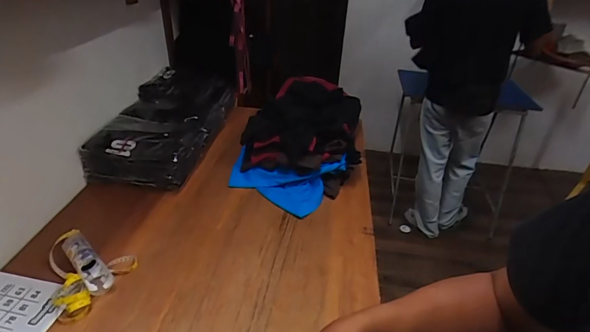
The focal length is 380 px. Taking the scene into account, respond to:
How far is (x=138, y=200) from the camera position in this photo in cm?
112.8

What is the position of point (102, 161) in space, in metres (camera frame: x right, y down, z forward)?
(-0.581, -0.014, 1.134)

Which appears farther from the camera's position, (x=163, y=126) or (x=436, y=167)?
(x=436, y=167)

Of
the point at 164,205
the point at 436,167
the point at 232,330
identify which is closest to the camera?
the point at 232,330

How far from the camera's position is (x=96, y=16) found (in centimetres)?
119.9

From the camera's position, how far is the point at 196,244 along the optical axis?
1.018 meters

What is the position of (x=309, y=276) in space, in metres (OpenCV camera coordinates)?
(0.036, 0.281, 0.953)

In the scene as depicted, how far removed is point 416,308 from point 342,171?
0.869 m

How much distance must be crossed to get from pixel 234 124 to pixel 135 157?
463mm

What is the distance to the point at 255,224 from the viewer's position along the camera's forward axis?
109.8 centimetres

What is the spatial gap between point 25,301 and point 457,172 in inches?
83.01

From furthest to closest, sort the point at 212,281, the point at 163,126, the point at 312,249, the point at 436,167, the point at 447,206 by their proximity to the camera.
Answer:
1. the point at 447,206
2. the point at 436,167
3. the point at 163,126
4. the point at 312,249
5. the point at 212,281

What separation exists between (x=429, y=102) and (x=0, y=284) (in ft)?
6.005

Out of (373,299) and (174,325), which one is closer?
(174,325)

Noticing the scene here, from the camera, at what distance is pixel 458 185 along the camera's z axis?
2.285 m

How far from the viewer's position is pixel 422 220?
2.241 metres

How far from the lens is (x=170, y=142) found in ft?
3.759

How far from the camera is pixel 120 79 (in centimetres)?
137.6

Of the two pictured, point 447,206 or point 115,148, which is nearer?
point 115,148

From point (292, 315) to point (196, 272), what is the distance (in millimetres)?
264

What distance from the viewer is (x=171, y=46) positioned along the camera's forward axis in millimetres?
1642

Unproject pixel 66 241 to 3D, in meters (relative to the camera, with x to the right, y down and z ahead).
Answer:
(-0.564, 0.185, 0.925)

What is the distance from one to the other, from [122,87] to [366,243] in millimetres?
1031
